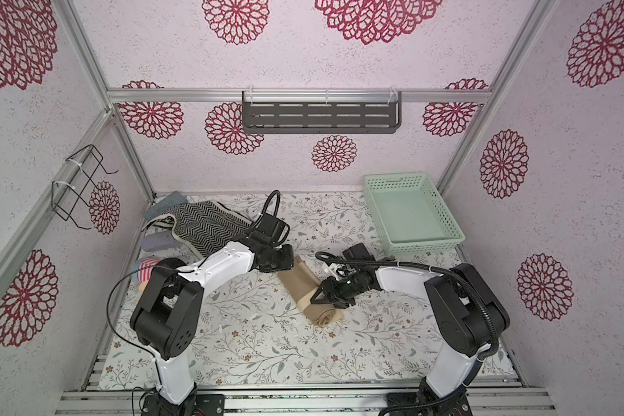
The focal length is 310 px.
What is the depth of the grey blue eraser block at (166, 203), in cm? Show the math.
True span ≈ 14.6 cm
Endpoints: (148, 211), (184, 195)
Span in the image = √((184 - 148)² + (211 - 195)²) = 39 px
Distance = focal length · true span / span in the image = 310 · 14.6 / 39 = 116.1 cm
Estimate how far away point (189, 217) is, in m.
1.128
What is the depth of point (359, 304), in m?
0.935
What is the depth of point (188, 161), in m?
1.153
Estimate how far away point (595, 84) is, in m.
0.661
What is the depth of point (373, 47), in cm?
85.9
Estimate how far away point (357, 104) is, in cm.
96.6
